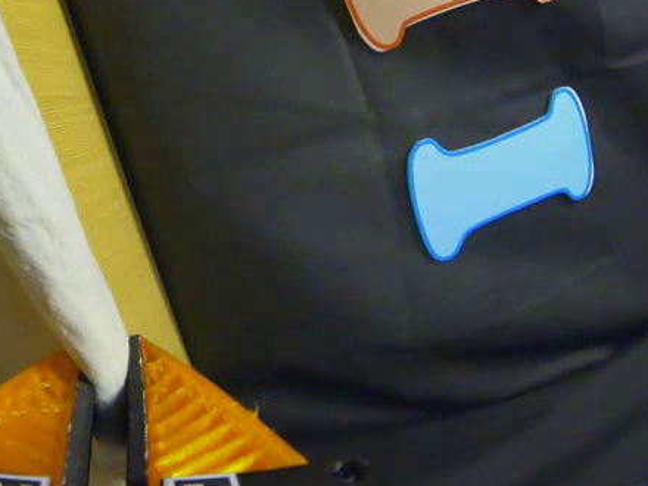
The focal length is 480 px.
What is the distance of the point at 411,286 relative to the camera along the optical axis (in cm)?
65.1

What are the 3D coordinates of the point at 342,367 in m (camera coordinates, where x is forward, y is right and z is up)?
(0.715, 0.042, -0.213)

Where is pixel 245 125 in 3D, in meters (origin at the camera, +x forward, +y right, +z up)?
(0.536, -0.090, 0.155)

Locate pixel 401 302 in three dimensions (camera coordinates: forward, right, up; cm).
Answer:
(66.2, 11.3, -9.5)

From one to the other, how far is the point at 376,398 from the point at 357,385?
5.9cm

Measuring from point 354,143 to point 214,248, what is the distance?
235mm

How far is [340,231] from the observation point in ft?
1.975

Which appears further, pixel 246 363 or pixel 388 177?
pixel 246 363

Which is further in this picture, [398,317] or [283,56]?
[398,317]

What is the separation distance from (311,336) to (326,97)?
0.369m

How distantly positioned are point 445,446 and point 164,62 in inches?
35.56

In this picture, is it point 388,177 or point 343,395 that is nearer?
point 388,177

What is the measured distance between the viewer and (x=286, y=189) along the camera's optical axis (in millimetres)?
573

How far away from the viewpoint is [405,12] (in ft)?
1.596

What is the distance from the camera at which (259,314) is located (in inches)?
26.20

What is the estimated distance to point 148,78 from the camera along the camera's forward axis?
1.658ft

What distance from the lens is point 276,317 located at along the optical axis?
0.666 meters

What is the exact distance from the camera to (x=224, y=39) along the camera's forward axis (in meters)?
0.490

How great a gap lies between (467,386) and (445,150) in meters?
0.470

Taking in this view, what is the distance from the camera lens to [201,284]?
0.646 meters

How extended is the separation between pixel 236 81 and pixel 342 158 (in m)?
0.162
